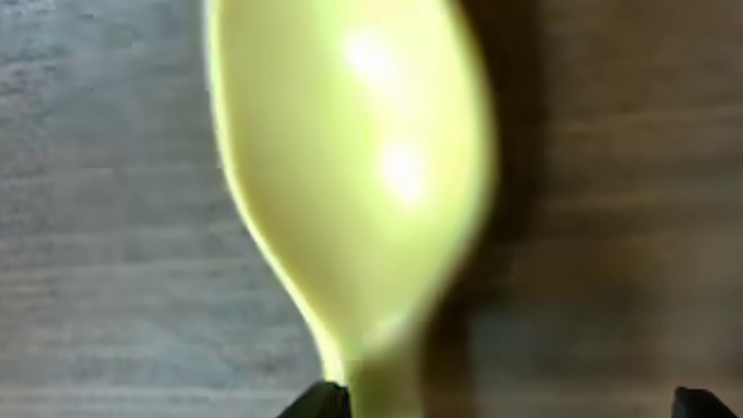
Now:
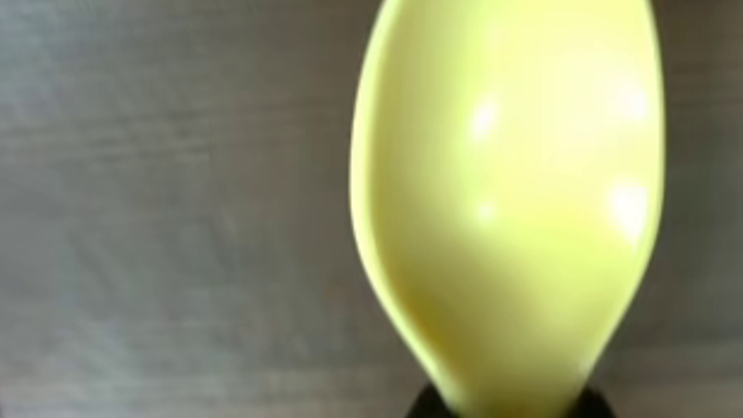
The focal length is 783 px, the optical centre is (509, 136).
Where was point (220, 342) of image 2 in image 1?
[78, 206]
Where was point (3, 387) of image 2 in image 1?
out of view
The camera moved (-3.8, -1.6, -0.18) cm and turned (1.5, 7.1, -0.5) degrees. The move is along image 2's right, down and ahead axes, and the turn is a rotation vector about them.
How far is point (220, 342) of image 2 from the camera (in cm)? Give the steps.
Same point in image 1: (78, 206)
Lens distortion: small
Without the rotation = (78, 206) rotated by (-1.5, -7.1, 0.5) degrees = (-61, 229)
Shift in x = -61 - 220 = -281 px
Pixels from centre = -61 - 509 = -570 px
Depth = (focal length × move right - pixels from centre × move ahead) / shift = (783 × (-3.8) - (-570) × (-0.18)) / (-281) = (-2975.4 - 102.6) / (-281) = -3078 / (-281) = 11.0 cm
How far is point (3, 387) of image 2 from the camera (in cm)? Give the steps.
Same point in image 1: out of view, so can't triangulate
Estimated depth ≈ 11.1 cm
